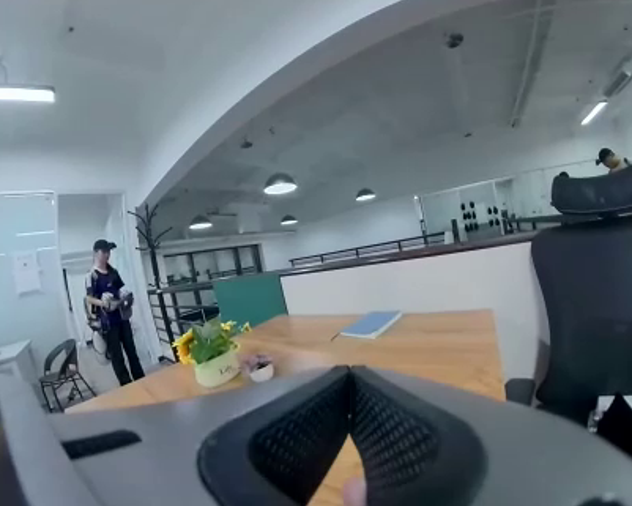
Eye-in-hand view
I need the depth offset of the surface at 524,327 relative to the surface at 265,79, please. -2.1 ft
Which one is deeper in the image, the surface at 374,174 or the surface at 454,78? the surface at 374,174
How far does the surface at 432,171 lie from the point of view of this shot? 15.0 ft
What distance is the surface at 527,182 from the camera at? 12.1 ft
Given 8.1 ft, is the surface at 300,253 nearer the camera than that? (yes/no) no
